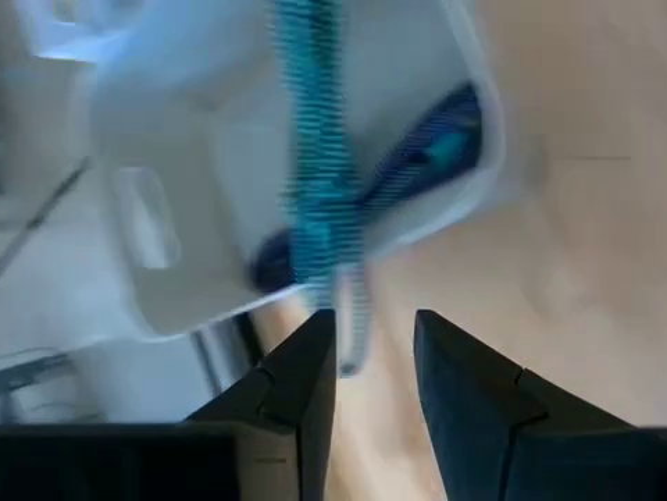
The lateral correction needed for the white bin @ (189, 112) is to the left.
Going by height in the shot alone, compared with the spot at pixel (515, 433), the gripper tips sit higher.
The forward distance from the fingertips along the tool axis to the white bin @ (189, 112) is 7.3 in.
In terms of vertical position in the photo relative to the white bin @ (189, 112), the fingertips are further down.
